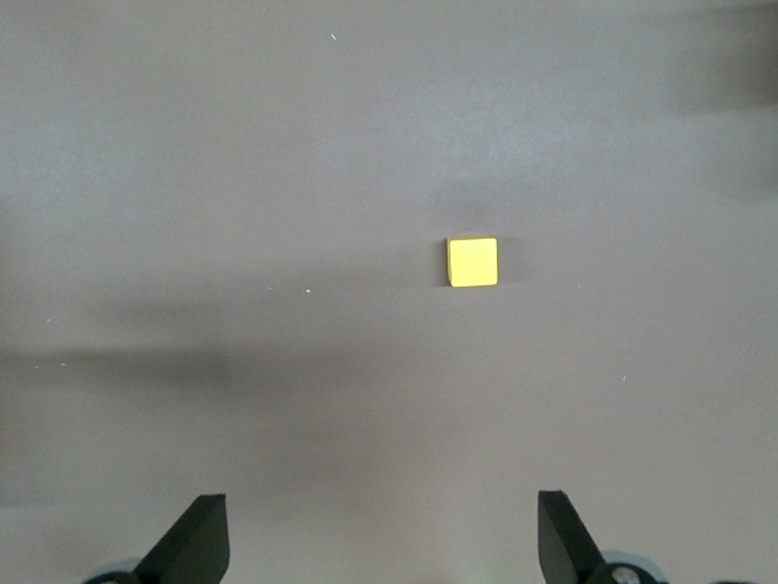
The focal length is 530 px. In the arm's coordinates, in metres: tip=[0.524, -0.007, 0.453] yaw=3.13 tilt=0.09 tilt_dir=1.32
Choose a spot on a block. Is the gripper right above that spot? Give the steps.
Block: at (472, 262)
Going straight down, the gripper lands at: (412, 282)
Offset right in the picture ≈ 0.065 m
Offset up in the picture ≈ 0.028 m
Picture right, in the arm's axes = (cos(yaw), sin(yaw)) = (cos(3.13), sin(3.13)) = (-1.000, 0.012)
Picture up, in the arm's axes = (-sin(yaw), cos(yaw)) = (-0.012, -1.000)
Move = offset right × picture right + offset up × picture up = 0.065 × (-1.000, 0.012) + 0.028 × (-0.012, -1.000) = (-0.065, -0.027) m
Goal = tip + move = (0.524, -0.007) + (-0.065, -0.027) = (0.459, -0.034) m
Length of the move = √((-0.065)² + (-0.027)²) = 0.070 m
Lined up (within 0.02 m)? 0.070 ≥ 0.02, so no
